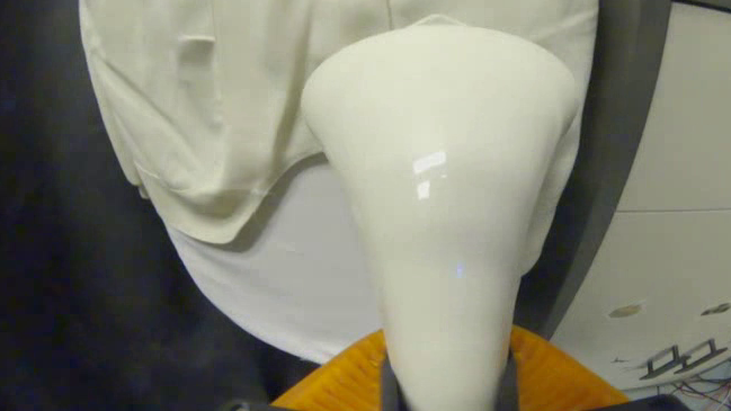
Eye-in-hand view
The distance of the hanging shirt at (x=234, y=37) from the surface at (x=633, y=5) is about 19.0 cm.
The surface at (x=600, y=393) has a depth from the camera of 7.1 cm.
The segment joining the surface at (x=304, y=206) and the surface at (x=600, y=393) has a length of 20.1 cm.
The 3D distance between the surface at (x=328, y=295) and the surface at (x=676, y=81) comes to 28.8 cm.
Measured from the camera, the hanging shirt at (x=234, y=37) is 16.5 cm away.
